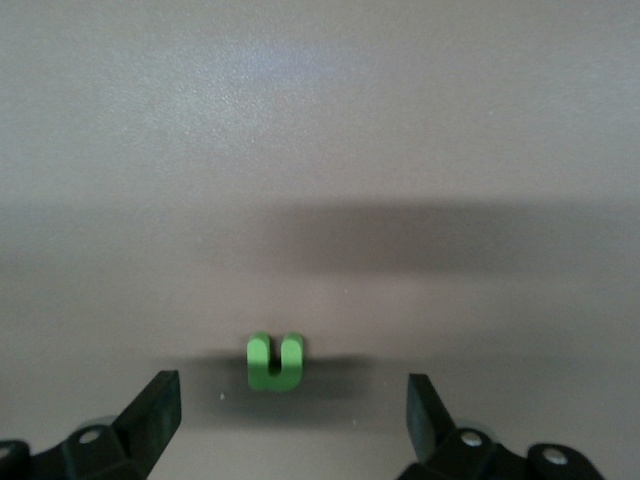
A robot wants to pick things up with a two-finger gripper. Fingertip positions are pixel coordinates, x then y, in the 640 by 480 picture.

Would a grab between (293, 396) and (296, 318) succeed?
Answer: Yes

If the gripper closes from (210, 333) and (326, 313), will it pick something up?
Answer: No

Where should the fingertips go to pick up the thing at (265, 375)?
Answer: [[226, 355], [327, 359]]

